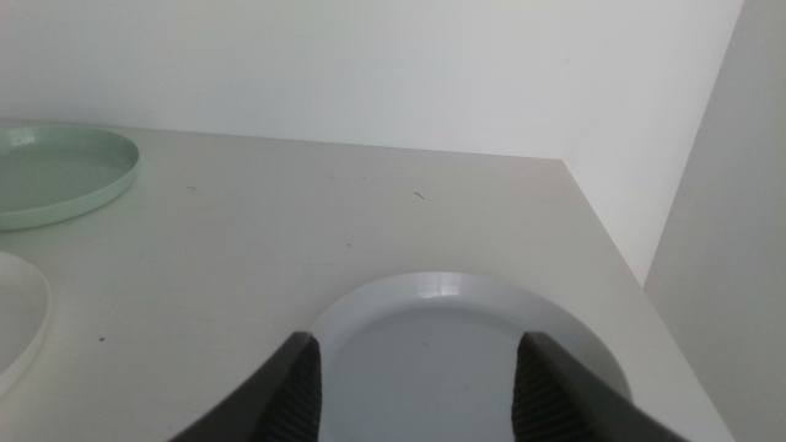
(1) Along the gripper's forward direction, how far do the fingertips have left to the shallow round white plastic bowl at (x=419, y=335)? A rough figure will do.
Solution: Still 21 cm.
